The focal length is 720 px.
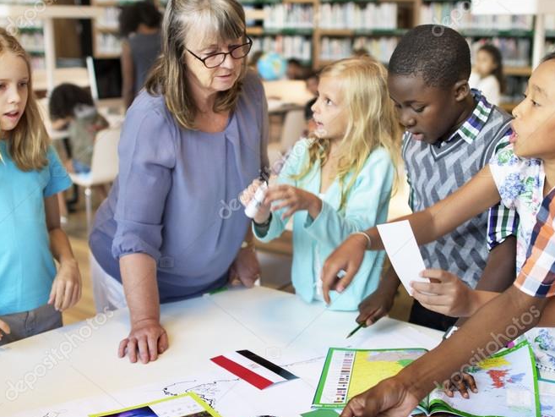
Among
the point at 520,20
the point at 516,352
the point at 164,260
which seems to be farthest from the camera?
the point at 520,20

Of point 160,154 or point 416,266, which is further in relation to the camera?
point 160,154

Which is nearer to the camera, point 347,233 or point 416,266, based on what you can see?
point 416,266

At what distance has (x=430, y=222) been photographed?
152cm

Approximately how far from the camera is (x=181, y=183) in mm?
1574

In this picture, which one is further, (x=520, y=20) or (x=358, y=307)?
(x=520, y=20)

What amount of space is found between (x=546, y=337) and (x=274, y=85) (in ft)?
16.6

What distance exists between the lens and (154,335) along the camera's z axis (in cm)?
146

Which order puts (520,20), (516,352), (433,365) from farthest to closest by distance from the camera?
(520,20), (516,352), (433,365)

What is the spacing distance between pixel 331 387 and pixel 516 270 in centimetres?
47

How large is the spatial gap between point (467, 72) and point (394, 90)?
159mm

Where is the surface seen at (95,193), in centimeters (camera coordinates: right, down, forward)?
(-145, -12, 565)

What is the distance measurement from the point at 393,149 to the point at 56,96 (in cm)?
349

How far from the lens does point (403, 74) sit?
1.49 metres

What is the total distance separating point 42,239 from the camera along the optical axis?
1702mm

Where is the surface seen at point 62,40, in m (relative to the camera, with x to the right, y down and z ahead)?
(-3.02, -2.37, 9.96)

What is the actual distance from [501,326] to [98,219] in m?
1.07

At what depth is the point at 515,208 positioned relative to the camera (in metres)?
1.47

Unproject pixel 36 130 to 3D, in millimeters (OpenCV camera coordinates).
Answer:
(-571, -185, 1671)

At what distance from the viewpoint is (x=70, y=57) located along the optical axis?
1001 centimetres

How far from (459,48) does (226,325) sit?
2.52 ft

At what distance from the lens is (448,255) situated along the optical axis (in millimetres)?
1674

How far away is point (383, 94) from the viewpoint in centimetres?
175
